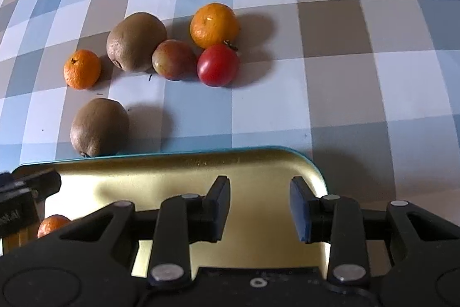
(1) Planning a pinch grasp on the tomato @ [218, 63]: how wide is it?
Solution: ~3.4 centimetres.
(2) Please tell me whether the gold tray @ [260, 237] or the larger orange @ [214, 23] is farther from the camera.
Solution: The larger orange.
